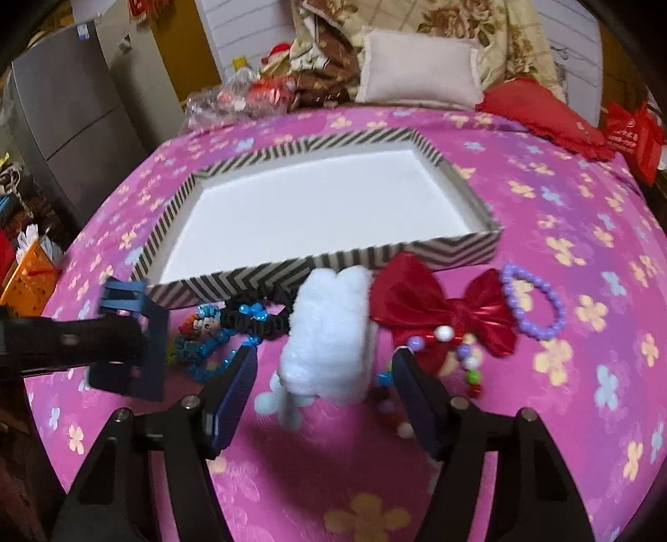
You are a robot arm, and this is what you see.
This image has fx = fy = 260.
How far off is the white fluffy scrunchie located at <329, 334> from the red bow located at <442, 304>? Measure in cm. 7.3 centimetres.
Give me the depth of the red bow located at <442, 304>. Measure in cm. 14.4 centimetres.
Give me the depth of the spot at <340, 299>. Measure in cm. 14.1 centimetres.
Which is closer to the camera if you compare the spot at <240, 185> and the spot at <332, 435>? The spot at <332, 435>.
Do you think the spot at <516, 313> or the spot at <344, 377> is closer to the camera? The spot at <344, 377>.
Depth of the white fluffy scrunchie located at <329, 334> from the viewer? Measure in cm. 12.7 centimetres.
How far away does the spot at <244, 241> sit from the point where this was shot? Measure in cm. 24.9 centimetres.
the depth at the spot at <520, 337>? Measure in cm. 13.7 centimetres.
